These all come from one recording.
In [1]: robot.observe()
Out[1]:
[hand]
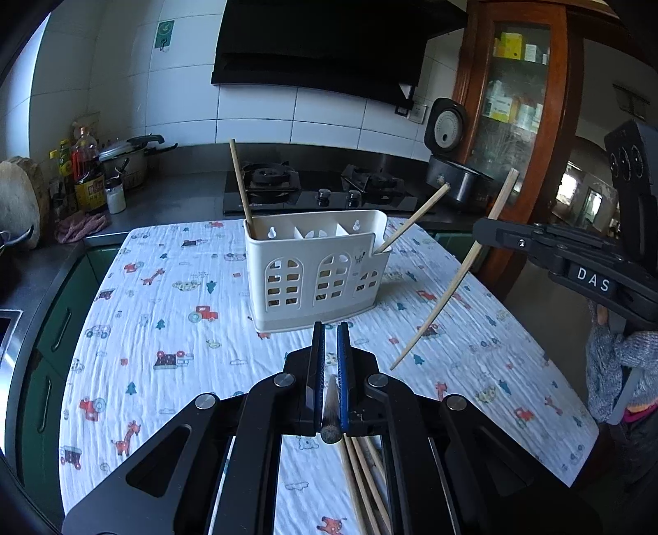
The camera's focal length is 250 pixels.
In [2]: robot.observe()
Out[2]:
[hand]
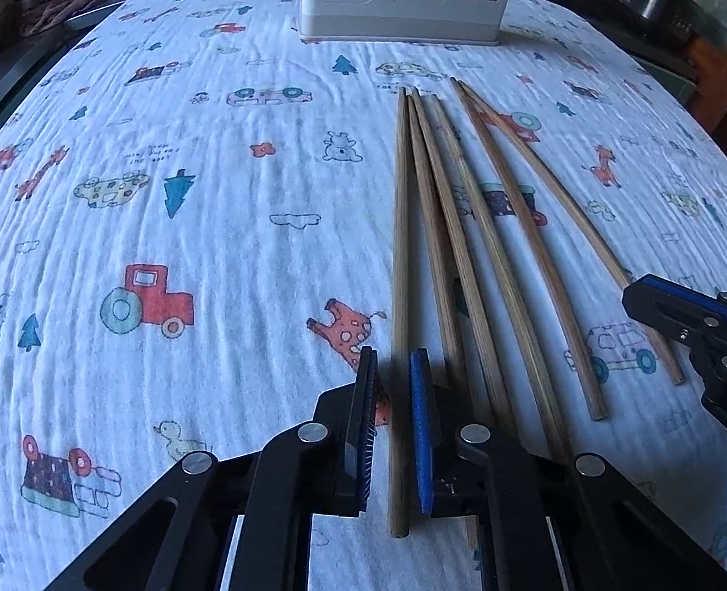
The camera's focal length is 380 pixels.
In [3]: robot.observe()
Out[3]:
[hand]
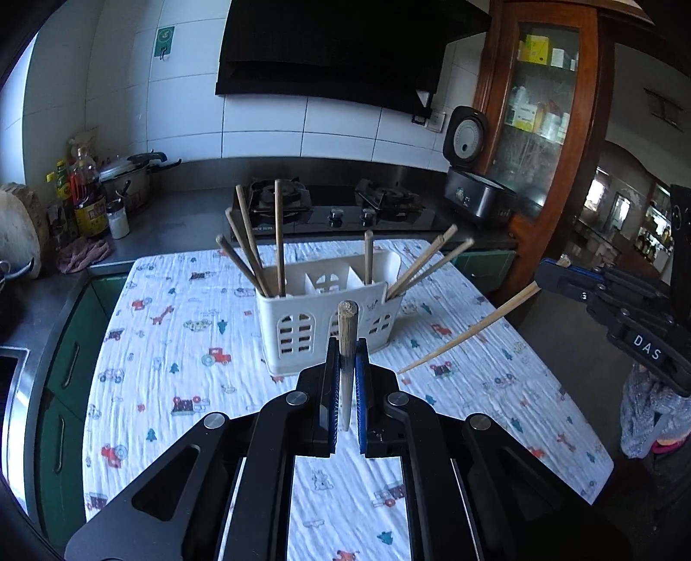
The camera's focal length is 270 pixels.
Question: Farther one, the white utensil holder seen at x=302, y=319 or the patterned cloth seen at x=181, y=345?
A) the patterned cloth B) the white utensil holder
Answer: A) the patterned cloth

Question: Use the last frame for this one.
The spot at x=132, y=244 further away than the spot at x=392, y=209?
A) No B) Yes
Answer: A) No

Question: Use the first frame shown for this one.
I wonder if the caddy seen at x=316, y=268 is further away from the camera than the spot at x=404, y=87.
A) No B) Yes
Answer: A) No

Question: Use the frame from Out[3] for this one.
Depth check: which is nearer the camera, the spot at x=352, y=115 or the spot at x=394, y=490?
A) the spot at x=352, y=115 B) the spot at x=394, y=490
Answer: B) the spot at x=394, y=490

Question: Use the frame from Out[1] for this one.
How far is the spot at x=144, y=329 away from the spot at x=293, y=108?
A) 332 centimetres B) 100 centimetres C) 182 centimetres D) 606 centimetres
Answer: B) 100 centimetres

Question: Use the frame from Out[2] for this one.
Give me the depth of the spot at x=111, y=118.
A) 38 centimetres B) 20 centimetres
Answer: B) 20 centimetres

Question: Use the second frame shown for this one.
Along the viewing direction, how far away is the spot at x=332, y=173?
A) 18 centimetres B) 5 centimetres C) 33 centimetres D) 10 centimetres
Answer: A) 18 centimetres

